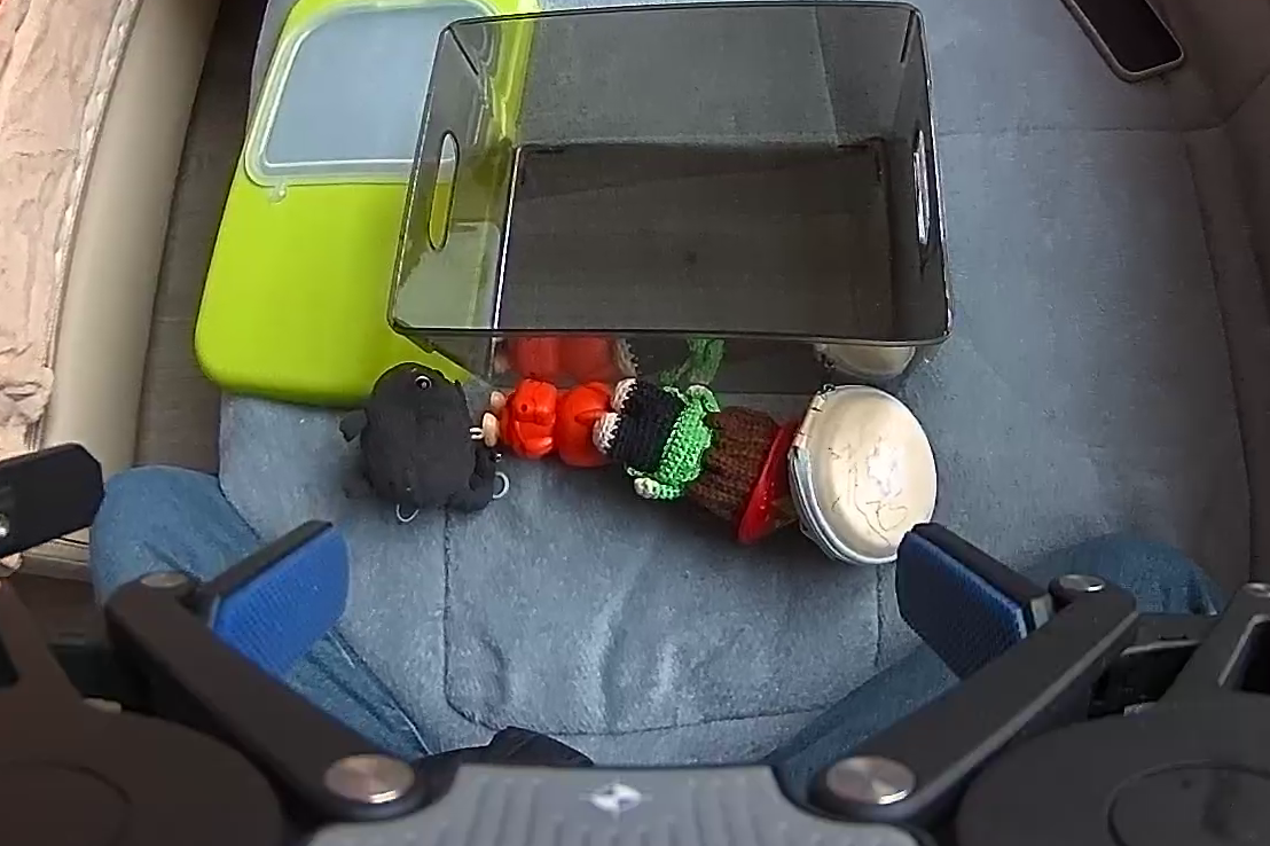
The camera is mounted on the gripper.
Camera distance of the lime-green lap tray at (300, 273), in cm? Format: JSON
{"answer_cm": 59.5}
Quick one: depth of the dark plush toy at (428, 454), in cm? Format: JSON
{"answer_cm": 50.5}
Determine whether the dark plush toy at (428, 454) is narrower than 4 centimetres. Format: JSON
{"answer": false}
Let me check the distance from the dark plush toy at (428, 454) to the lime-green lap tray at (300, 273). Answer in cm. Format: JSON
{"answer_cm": 18.9}
